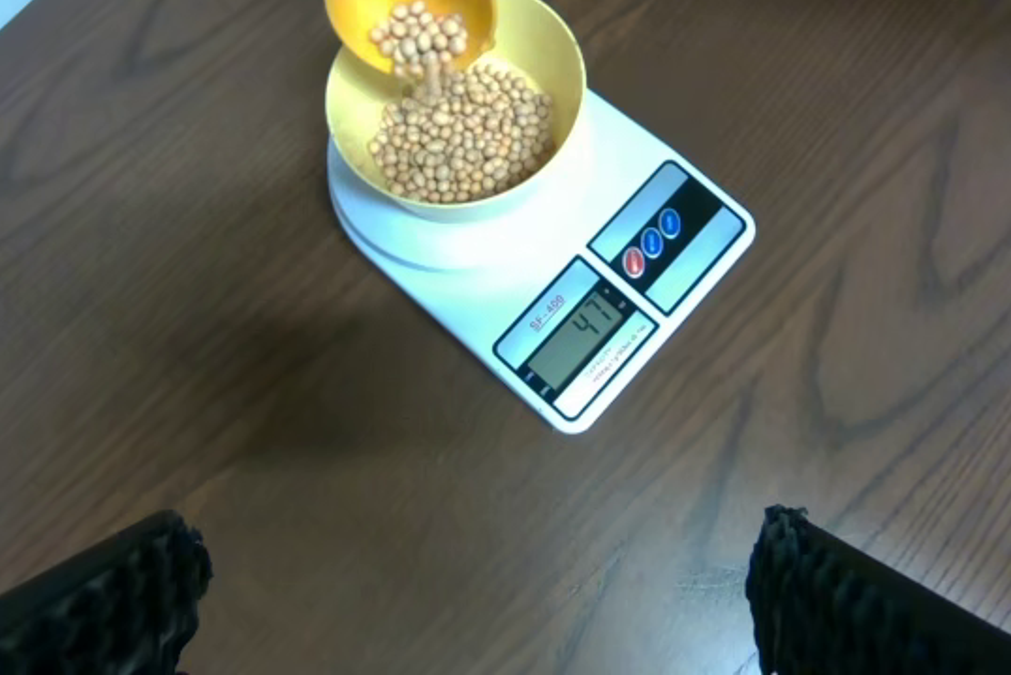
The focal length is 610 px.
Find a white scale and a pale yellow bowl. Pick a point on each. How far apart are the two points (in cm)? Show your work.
White scale: at (562, 282), depth ~ 31.4 cm
Pale yellow bowl: at (538, 47), depth ~ 30.1 cm
Offset in the image plane ~ 11.6 cm
Depth offset = 31.4 - 30.1 = 1.3 cm
Straight-line distance = sqrt(offset in the image plane**2 + depth offset**2) = sqrt(11.6**2 + 1.3**2) = 11.7 cm
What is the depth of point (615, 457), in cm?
30.9
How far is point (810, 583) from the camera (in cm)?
8.5
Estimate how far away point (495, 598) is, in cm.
29.7
